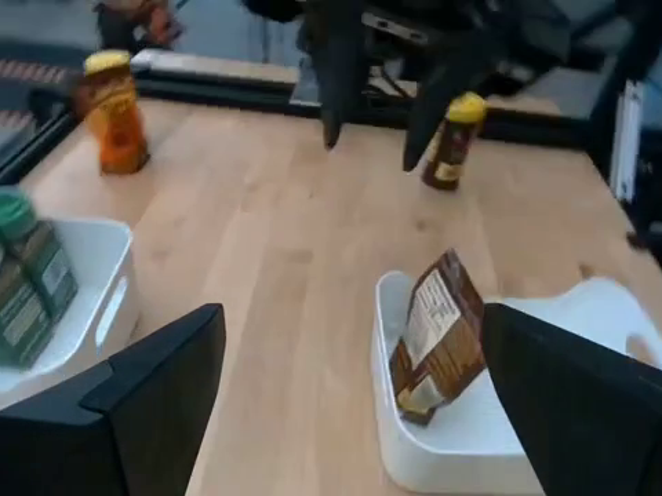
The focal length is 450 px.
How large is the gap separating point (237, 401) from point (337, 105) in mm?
226

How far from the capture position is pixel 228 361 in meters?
0.356

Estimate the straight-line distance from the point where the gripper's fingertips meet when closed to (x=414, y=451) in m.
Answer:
0.181

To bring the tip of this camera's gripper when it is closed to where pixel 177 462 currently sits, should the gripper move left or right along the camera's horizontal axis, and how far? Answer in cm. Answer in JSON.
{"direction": "left", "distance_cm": 3.2}

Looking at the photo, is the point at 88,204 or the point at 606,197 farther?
the point at 606,197

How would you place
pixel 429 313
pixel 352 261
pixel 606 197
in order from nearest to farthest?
pixel 429 313
pixel 352 261
pixel 606 197

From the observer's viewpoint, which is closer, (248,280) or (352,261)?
(248,280)

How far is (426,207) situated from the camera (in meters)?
0.532

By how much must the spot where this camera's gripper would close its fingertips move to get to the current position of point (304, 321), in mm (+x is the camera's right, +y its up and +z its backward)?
(-29, -45, -284)

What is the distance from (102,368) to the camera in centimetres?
6.9

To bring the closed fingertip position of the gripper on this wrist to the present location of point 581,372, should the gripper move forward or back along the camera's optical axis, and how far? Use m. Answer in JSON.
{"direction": "back", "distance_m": 0.036}

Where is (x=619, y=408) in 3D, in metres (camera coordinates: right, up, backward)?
(0.042, -0.023, -0.066)

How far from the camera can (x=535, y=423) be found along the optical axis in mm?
86

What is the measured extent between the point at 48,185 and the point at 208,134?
0.209m

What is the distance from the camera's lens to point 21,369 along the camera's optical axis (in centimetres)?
32.2

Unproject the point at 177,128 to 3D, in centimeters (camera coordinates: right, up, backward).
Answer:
(-21.4, 16.6, -61.1)

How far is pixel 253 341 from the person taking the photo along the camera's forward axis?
0.372 meters

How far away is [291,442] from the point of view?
313mm

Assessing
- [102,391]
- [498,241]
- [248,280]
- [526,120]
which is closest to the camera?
[102,391]

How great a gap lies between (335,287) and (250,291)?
0.081 metres

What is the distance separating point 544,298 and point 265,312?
0.883 feet

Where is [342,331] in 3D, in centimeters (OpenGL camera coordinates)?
(1.0, -7.3, -39.0)

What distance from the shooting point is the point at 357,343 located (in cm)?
38.2

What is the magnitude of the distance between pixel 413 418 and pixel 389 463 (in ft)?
0.132

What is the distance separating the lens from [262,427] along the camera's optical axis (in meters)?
0.319

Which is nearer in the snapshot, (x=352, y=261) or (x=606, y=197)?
(x=352, y=261)

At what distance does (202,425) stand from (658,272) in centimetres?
54.4
